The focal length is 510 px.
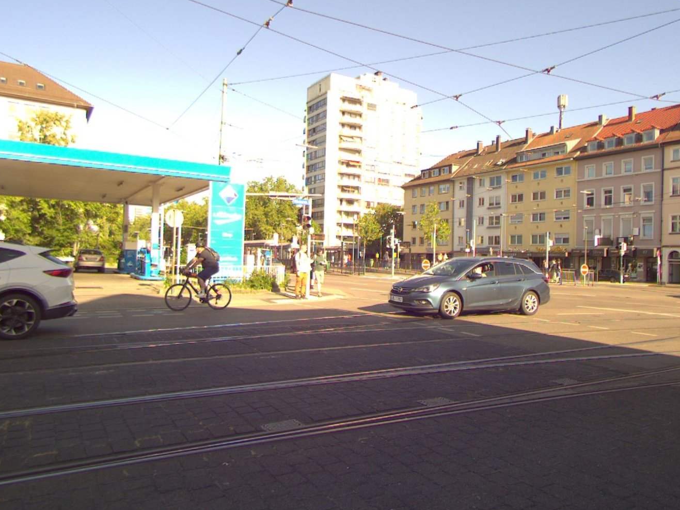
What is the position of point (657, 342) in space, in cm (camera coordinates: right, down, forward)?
(541, 143, 881)

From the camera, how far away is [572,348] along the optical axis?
7945 millimetres

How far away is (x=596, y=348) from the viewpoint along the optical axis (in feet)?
26.2

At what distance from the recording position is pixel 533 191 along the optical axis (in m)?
69.1

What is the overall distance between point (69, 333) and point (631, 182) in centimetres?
6233

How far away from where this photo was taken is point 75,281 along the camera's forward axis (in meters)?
8.13

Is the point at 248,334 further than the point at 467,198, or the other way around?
the point at 467,198

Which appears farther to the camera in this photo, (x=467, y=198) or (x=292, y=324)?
(x=467, y=198)

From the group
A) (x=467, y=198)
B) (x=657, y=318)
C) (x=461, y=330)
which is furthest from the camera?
(x=467, y=198)

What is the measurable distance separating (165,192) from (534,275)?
23773 millimetres

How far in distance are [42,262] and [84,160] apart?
46.0ft

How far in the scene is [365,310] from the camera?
12.3m

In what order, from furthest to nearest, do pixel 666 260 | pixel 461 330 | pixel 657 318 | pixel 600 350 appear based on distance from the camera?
1. pixel 666 260
2. pixel 657 318
3. pixel 461 330
4. pixel 600 350

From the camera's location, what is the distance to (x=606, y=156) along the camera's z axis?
197 ft

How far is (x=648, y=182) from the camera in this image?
56124 mm

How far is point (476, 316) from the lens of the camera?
11.8m

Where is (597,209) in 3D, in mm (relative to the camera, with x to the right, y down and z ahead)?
(30405, -5214, 60777)

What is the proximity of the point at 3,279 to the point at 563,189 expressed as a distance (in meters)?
67.0

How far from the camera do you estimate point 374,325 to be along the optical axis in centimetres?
979

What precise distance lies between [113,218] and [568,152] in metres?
52.9

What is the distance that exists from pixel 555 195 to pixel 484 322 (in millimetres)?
60756

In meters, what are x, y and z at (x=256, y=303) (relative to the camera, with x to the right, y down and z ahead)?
(-2.39, 1.33, 14.44)

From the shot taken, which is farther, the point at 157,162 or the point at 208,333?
the point at 157,162
